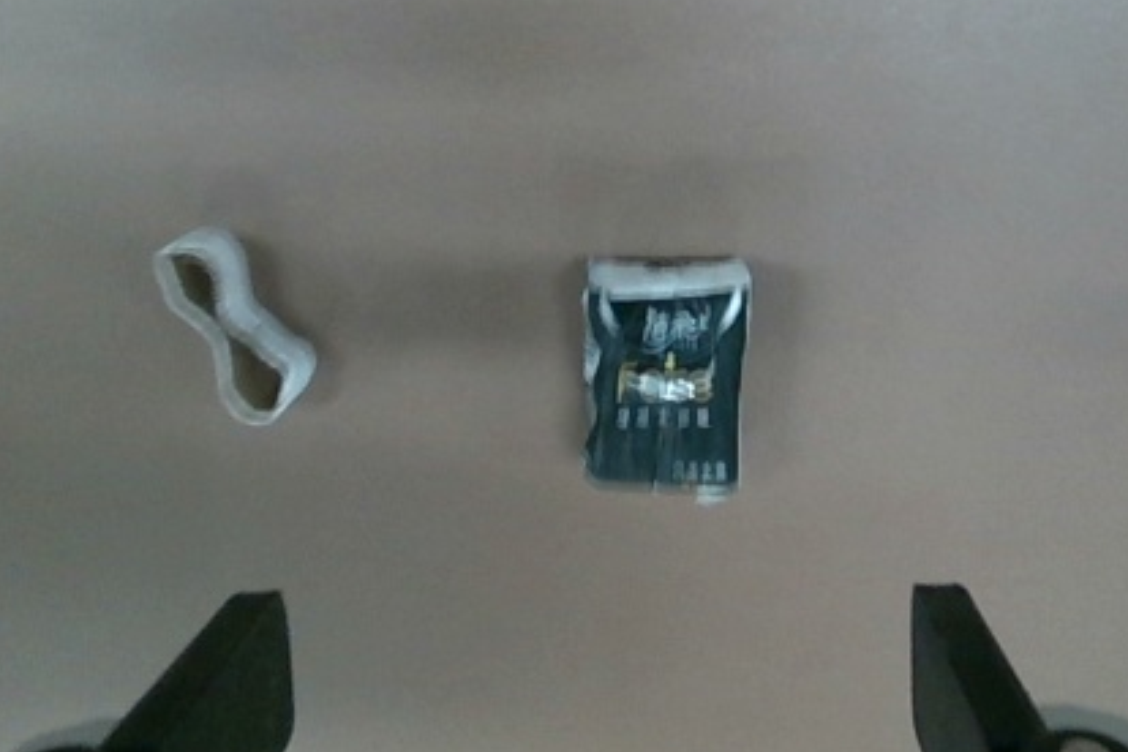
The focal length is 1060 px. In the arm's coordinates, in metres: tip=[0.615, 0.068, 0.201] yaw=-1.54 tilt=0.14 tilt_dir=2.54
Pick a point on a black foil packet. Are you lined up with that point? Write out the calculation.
Black foil packet: at (668, 320)
Going straight down, the gripper lands at: (682, 268)
Offset right in the picture ≈ -0.004 m
Offset up in the picture ≈ -0.016 m
Picture right, in the arm's axes = (cos(yaw), sin(yaw)) = (cos(-1.54), sin(-1.54)) = (0.031, -1.000)
Picture up, in the arm's axes = (-sin(yaw), cos(yaw)) = (1.000, 0.031)
Move = offset right × picture right + offset up × picture up = -0.004 × (0.031, -1.000) + (-0.016) × (1.000, 0.031) = (-0.016, 0.004) m
New position = tip + move = (0.615, 0.068) + (-0.016, 0.004) = (0.599, 0.072) m
Distance to move = √((-0.016)² + 0.004²) = 0.016 m
Lined up (within 0.02 m)? 0.016 < 0.02, so yes
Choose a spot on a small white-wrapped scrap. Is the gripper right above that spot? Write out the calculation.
Small white-wrapped scrap: at (262, 361)
Going straight down, the gripper lands at: (682, 268)
Offset right in the picture ≈ -0.151 m
Offset up in the picture ≈ -0.038 m
Picture right, in the arm's axes = (cos(yaw), sin(yaw)) = (cos(-1.54), sin(-1.54)) = (0.031, -1.000)
Picture up, in the arm's axes = (-sin(yaw), cos(yaw)) = (1.000, 0.031)
Move = offset right × picture right + offset up × picture up = -0.151 × (0.031, -1.000) + (-0.038) × (1.000, 0.031) = (-0.043, 0.150) m
New position = tip + move = (0.615, 0.068) + (-0.043, 0.150) = (0.572, 0.218) m
Distance to move = √((-0.043)² + 0.150²) = 0.156 m
Lined up (within 0.02 m)? 0.156 ≥ 0.02, so no
